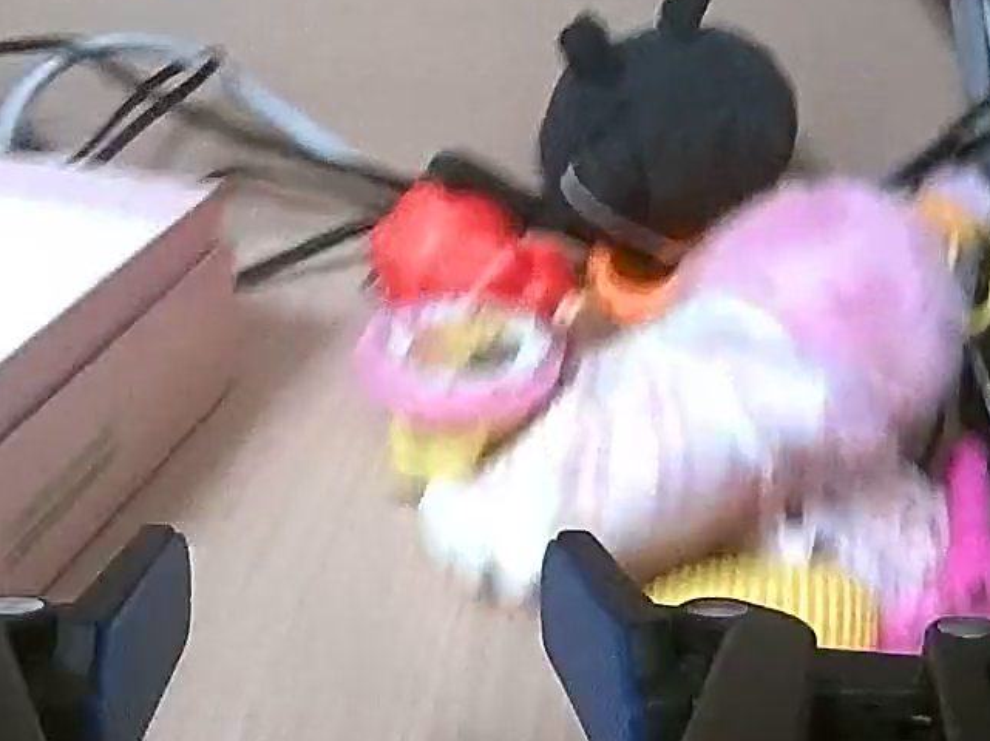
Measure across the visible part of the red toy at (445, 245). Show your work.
Real size ≈ 6.9 cm
Opposite edges: (369, 238), (572, 259)
Size in the image = √((572 - 369)² + (259 - 238)²) = 204 px
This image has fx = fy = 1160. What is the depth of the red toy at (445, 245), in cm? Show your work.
Distance = focal length · real size / size in the image = 1160 · 6.9 / 204 = 39.2 cm
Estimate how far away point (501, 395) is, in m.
0.298
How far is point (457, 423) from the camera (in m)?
0.297
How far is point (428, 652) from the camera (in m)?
0.270
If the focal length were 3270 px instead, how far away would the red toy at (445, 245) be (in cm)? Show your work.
Distance = focal length · real size / size in the image = 3270 · 6.9 / 204 = 110.6 cm
